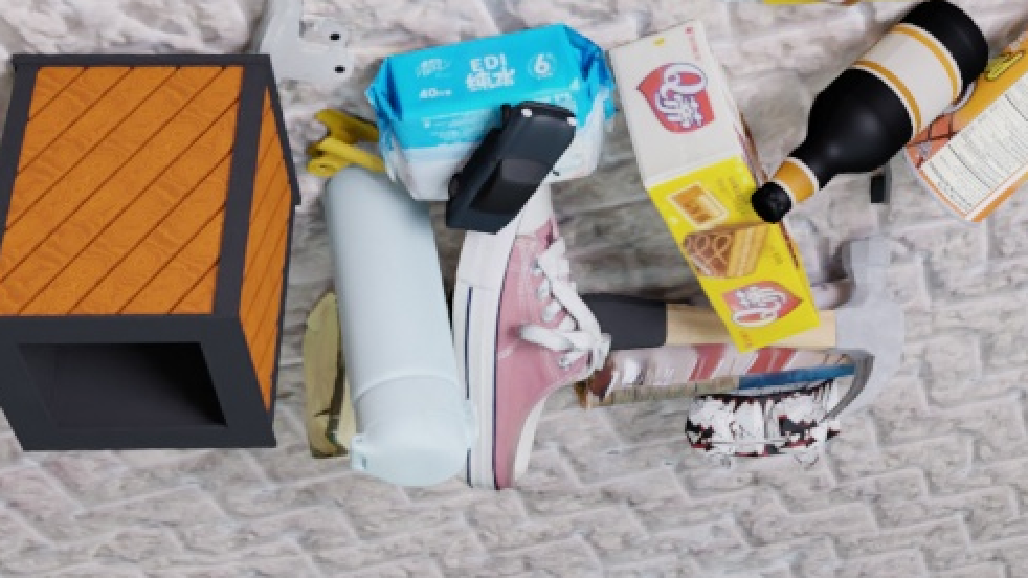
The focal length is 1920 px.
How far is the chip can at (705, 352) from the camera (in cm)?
142.3
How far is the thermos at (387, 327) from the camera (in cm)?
117.2
